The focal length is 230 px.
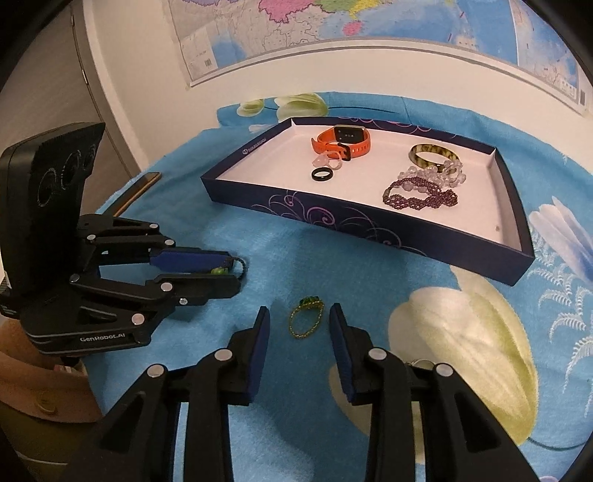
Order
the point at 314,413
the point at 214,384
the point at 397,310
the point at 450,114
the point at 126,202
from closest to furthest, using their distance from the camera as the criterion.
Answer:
the point at 214,384 < the point at 314,413 < the point at 397,310 < the point at 450,114 < the point at 126,202

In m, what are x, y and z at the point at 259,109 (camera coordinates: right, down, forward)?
(-0.085, -0.330, 0.430)

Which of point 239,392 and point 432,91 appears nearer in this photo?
point 239,392

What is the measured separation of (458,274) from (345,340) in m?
0.095

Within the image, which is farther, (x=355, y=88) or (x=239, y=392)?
(x=355, y=88)

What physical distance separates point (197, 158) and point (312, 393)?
39.2 cm

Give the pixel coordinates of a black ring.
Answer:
(322, 173)

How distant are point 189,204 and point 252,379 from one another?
9.18 inches

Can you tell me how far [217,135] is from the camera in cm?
42.0

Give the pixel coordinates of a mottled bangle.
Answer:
(432, 154)

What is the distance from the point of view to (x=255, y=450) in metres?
0.083

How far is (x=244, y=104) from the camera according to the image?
0.447 m

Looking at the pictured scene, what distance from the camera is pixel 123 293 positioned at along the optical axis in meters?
0.090

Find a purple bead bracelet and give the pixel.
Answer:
[419,197]

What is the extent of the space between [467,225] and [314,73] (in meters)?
0.387

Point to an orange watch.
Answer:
(341, 143)

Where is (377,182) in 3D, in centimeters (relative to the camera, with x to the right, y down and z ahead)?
(7.6, -7.1, 19.9)

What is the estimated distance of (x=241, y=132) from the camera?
0.391m

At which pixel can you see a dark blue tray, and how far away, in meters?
[334,219], 0.160 meters

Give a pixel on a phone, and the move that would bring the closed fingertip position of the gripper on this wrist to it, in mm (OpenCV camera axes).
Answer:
[137,189], offset (-287, -156, 190)

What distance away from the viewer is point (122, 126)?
0.810 metres

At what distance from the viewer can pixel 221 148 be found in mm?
353

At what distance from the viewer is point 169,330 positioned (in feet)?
0.458
